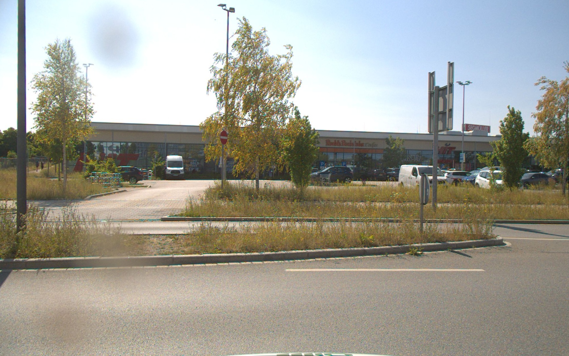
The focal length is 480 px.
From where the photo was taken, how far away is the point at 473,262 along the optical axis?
7771 mm

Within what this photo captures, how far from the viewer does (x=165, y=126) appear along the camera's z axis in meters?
60.9

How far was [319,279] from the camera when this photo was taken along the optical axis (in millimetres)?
6563

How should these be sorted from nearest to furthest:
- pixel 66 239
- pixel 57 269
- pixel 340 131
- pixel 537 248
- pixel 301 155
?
pixel 57 269
pixel 66 239
pixel 537 248
pixel 301 155
pixel 340 131

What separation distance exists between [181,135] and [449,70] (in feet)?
178

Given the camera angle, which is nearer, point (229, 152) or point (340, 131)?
point (229, 152)

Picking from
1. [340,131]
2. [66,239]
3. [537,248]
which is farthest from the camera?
[340,131]

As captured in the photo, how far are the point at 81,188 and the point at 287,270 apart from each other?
21.2m

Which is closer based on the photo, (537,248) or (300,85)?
(537,248)

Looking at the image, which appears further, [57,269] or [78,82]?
[78,82]

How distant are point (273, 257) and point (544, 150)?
20.1m

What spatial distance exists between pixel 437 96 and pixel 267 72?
870 centimetres

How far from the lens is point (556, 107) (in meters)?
23.1

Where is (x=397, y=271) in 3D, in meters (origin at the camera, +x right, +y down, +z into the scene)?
(1.58, 1.34, 6.98)

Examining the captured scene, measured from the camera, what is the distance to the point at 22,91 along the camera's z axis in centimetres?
790

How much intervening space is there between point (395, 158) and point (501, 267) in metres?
58.9

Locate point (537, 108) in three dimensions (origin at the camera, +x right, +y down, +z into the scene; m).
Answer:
(11.97, -3.07, 23.08)

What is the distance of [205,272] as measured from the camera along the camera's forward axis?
662cm

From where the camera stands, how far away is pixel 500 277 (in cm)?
675

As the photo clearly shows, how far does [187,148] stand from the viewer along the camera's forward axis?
217 ft

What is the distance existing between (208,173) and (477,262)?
54.8 meters

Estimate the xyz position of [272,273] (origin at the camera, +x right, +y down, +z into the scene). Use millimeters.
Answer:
(-234, 1315, 6732)

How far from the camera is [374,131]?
221 feet
